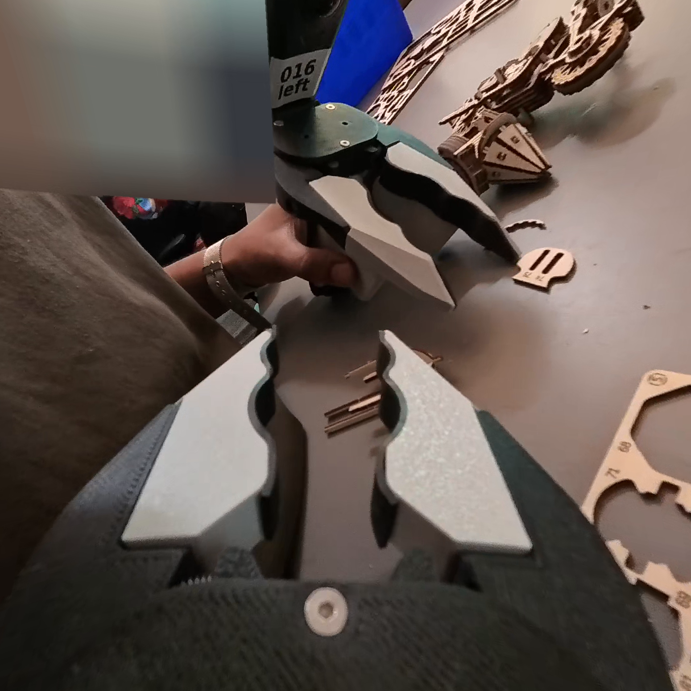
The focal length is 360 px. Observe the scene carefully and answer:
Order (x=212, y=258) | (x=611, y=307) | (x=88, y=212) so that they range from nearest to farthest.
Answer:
(x=611, y=307) < (x=88, y=212) < (x=212, y=258)

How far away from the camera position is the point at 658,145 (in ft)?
0.613

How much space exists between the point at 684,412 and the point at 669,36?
0.227 meters

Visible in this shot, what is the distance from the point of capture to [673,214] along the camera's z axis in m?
0.164

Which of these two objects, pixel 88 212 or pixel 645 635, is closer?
pixel 645 635

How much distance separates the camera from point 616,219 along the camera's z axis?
18.0 cm

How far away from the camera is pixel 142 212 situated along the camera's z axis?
100.5 cm

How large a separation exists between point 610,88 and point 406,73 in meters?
0.306

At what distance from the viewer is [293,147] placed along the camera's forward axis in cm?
20.8

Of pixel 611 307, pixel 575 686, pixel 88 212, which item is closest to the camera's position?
pixel 575 686

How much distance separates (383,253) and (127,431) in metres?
0.164

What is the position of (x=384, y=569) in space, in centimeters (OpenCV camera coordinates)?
(1.7, 10.1, 15.8)

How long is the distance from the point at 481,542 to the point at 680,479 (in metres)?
0.098

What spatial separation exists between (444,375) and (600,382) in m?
0.068

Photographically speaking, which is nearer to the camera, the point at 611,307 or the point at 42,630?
the point at 42,630

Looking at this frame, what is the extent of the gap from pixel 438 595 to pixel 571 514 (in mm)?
34

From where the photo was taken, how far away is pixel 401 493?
0.229ft

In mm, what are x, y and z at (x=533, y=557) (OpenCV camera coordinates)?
(32, 36, 61)

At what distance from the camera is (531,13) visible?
0.342 meters

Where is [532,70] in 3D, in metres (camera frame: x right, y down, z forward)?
(0.114, -0.168, 0.236)

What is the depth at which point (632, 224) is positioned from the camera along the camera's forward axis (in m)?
0.173

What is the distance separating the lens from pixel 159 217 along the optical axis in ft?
3.451

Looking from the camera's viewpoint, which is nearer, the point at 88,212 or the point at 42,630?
the point at 42,630
